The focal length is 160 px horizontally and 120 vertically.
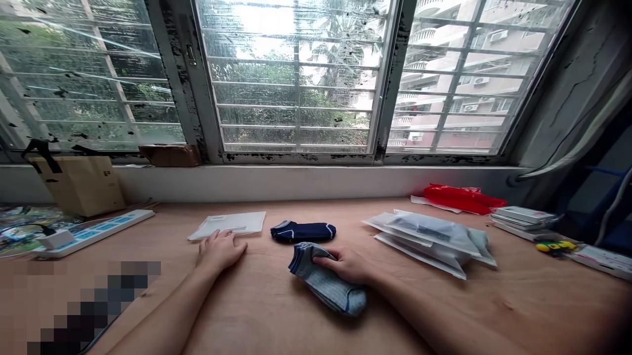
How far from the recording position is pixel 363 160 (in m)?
0.78

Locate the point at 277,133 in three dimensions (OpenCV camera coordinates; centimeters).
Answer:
(-17.1, -26.5, 69.7)

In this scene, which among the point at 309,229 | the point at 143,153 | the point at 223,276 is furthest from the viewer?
the point at 143,153

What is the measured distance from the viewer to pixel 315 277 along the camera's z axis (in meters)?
0.30

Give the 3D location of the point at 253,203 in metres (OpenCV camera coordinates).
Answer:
(-0.285, 0.153, 0.713)

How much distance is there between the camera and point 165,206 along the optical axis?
66.4 centimetres

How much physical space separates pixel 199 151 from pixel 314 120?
0.54 metres

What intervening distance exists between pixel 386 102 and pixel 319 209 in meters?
0.67

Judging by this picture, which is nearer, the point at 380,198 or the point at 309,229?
the point at 309,229

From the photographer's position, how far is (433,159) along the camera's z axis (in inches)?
34.96

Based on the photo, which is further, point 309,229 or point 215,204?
point 215,204

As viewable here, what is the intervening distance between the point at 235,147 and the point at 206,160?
0.16 meters

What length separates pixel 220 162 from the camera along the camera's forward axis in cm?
72.1

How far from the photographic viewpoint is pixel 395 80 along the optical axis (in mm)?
628

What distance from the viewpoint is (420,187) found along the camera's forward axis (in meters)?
0.81

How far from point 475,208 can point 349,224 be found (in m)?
0.54

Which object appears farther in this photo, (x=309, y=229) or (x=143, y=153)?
(x=143, y=153)

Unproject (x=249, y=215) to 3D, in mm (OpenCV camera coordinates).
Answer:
(-246, 184, 577)

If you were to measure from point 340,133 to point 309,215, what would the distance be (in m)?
0.51

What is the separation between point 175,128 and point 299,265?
90.0 cm

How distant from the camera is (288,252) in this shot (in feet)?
1.38

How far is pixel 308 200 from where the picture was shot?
2.462 feet

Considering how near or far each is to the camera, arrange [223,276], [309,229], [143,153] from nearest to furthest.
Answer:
[223,276] → [309,229] → [143,153]
